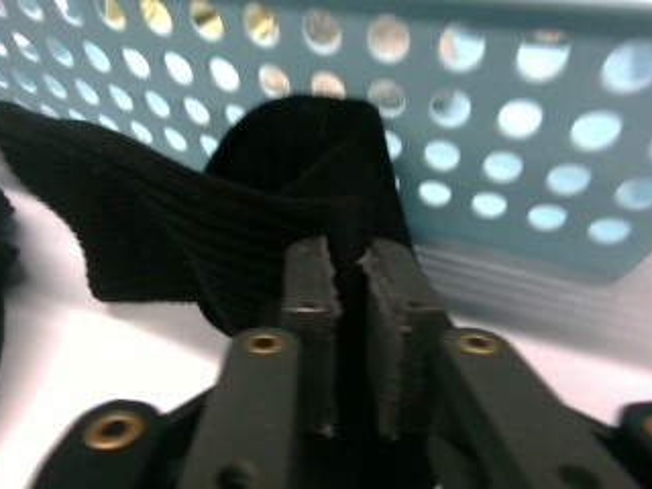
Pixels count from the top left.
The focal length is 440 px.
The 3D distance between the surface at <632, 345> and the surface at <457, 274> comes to 5 cm.
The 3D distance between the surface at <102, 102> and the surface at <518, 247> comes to 14 cm.
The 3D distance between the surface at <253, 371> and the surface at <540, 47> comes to 8 cm.
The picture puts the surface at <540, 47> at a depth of 8 cm.
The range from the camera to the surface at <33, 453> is 12 cm.
